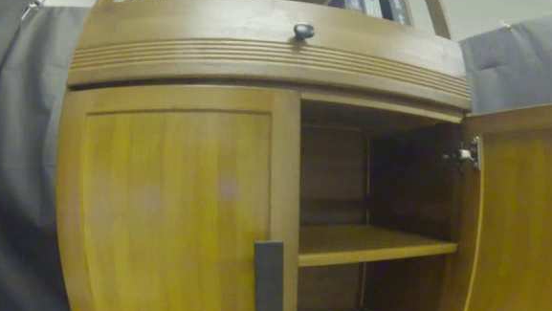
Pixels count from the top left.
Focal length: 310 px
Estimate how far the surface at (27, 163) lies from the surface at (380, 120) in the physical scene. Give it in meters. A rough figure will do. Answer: 0.96m
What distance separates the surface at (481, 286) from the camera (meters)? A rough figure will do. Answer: 0.34m
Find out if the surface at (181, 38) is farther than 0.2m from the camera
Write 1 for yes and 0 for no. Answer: 1
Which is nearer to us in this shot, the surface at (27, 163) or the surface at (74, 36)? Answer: the surface at (27, 163)
